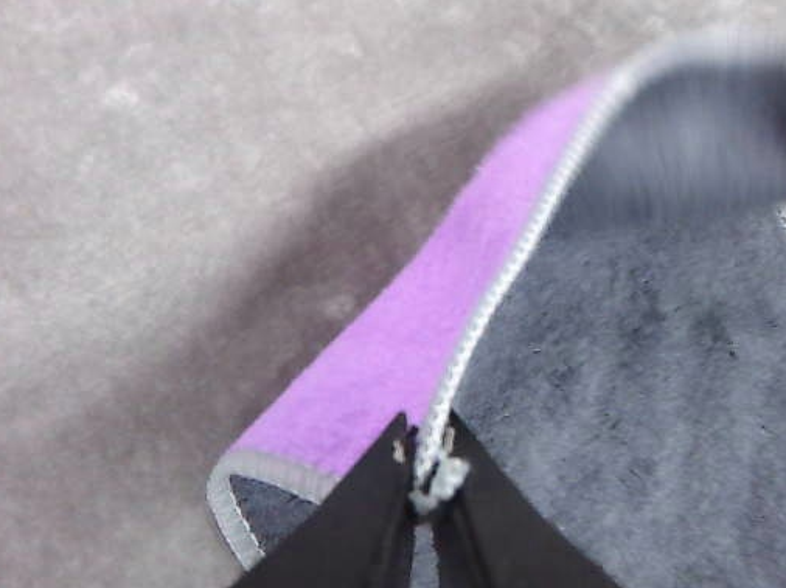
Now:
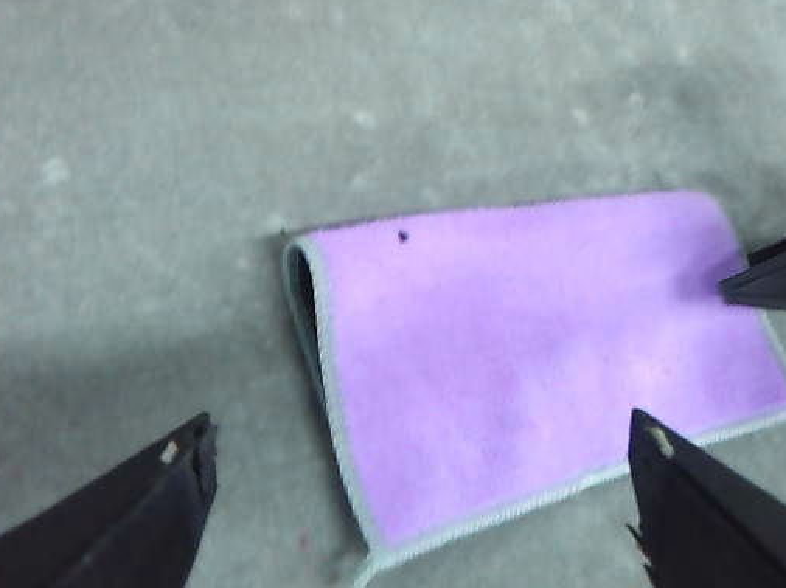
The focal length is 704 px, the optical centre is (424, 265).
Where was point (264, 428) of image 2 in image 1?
out of view
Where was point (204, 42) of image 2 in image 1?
[60, 293]
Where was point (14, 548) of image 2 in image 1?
on the gripper
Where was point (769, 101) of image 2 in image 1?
out of view
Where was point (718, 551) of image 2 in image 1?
on the gripper
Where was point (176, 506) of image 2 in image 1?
on the gripper
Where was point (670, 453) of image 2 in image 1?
on the gripper
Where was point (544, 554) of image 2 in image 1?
out of view
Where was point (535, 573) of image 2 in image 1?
out of view
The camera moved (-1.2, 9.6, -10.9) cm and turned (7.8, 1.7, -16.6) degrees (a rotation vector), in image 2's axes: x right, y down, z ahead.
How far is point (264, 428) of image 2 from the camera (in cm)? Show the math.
In image 1: out of view, so can't triangulate
Estimated depth ≈ 24.8 cm
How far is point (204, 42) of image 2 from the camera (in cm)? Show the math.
In image 1: (60, 293)
Lens distortion: small
Without the rotation = (60, 293) rotated by (-7.8, -1.7, 16.6) degrees = (25, 279)
Disparity in y = 279 - 42 = 237 px
Pixels from centre = 279 - 265 = 14 px
Depth = (focal length * move down - pixels from centre * move ahead) / disparity = (704 * 9.6 - 14 * (-10.9)) / 237 = (6758.4 - (-152.6)) / 237 = 6911 / 237 = 29.2 cm
